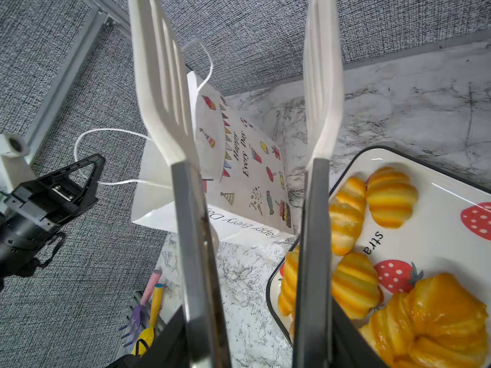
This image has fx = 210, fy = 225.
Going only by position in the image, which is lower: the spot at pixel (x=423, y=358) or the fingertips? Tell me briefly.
In the image, the spot at pixel (x=423, y=358) appears lower than the fingertips.
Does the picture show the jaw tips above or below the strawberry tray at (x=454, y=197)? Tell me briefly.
In the picture, the jaw tips are below the strawberry tray at (x=454, y=197).
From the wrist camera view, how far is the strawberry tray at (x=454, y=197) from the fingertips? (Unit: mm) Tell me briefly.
roughly 343 millimetres
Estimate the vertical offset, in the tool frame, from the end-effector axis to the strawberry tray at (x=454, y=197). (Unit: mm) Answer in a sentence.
It's 70 millimetres down.
